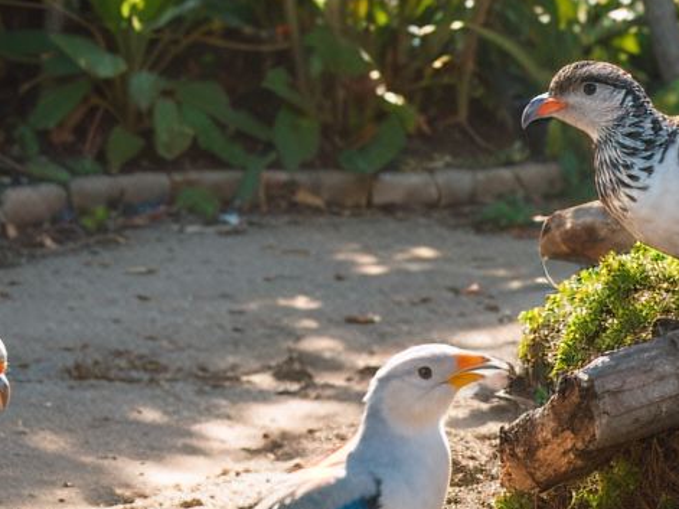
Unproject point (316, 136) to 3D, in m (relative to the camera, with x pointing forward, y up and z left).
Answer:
(9.07, 0.85, 0.16)

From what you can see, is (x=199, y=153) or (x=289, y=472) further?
(x=199, y=153)

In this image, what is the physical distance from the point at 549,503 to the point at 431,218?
4717mm

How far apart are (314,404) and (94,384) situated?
1.08 meters

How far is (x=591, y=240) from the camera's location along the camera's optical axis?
5.20 metres

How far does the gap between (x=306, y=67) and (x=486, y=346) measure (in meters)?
3.65

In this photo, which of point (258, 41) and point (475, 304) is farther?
point (258, 41)

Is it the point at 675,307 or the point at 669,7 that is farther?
the point at 669,7

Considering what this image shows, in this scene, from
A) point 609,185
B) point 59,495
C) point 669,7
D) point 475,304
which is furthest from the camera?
point 669,7

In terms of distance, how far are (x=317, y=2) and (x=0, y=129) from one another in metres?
2.43

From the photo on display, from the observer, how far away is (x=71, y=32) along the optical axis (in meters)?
9.51

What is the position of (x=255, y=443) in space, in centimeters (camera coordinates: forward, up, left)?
(530, -79, 35)

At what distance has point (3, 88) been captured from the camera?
9.34 m

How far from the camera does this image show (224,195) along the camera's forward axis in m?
8.90

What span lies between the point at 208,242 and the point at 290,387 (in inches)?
95.6

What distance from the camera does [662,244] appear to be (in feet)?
12.4

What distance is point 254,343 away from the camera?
6465 mm

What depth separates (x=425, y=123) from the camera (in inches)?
379

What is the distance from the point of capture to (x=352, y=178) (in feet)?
29.4

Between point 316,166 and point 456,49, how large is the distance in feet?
4.80

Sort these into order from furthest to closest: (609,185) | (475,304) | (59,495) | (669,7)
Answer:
(669,7) → (475,304) → (59,495) → (609,185)

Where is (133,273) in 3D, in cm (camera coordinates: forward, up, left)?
(755, -11, 122)

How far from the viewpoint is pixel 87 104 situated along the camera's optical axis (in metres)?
9.09
